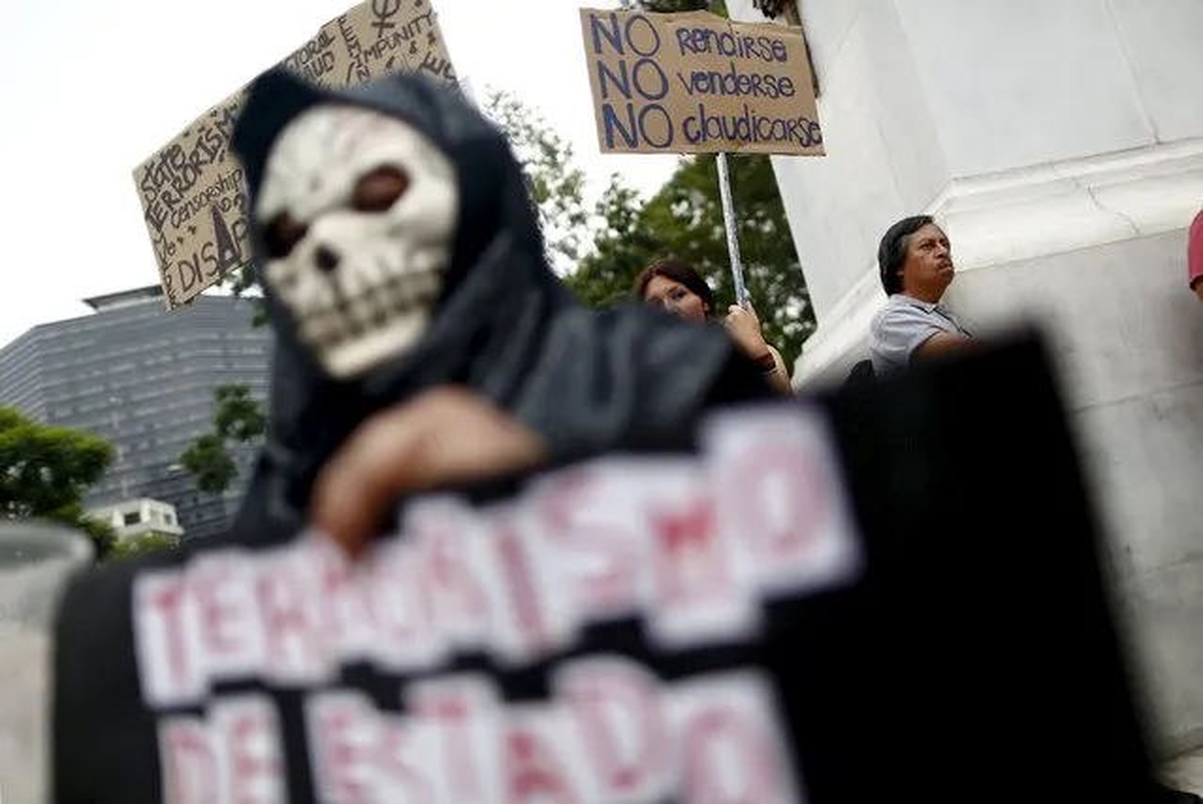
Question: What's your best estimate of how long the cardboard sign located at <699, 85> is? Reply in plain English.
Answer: I'd say 0.59 m.

